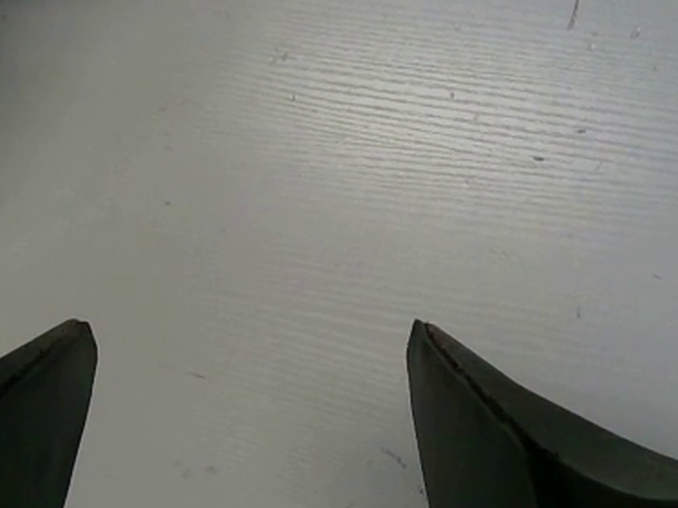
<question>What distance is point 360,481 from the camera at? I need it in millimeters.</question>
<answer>361 millimeters, roughly.</answer>
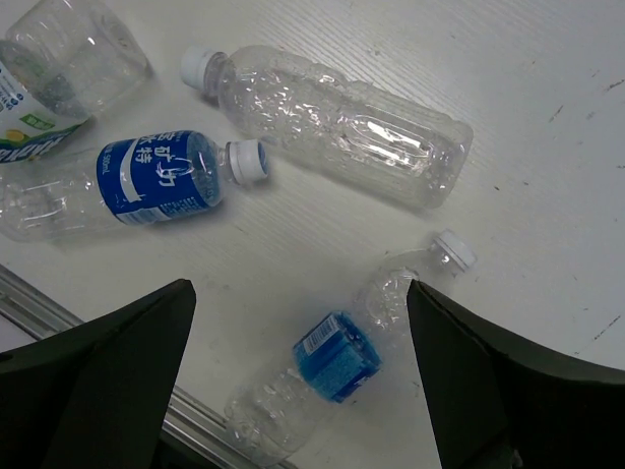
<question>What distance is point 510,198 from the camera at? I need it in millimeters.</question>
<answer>307 millimeters, roughly.</answer>
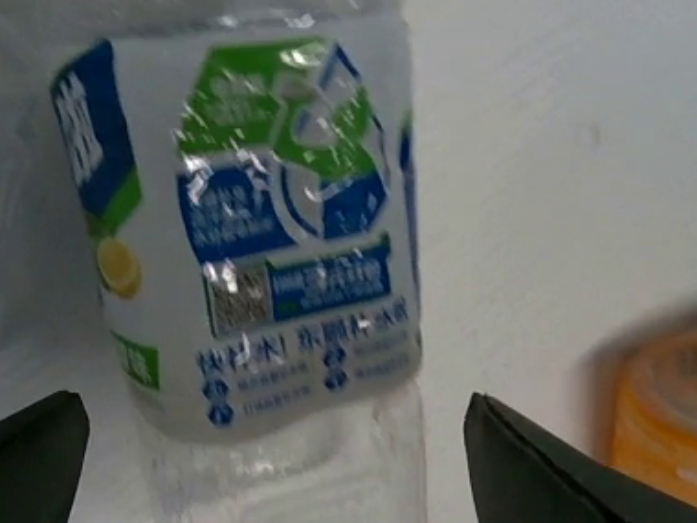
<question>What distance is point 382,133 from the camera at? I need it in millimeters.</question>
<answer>123 millimeters, roughly.</answer>
